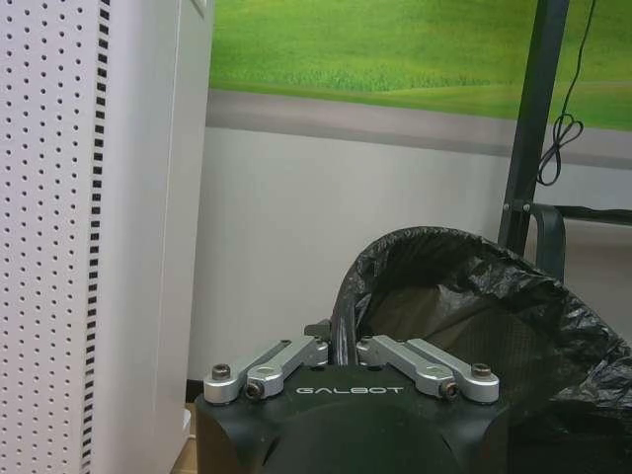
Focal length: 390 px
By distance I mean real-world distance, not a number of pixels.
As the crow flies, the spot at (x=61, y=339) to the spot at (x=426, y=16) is 923 millimeters.
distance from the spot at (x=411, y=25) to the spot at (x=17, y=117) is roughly 792 millimeters
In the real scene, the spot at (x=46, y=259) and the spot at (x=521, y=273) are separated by 458 millimeters, point to point.
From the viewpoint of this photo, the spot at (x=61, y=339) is 422 millimeters away.
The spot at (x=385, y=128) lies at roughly 899 millimeters from the camera.
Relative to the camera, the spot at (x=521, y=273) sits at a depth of 284 millimeters.
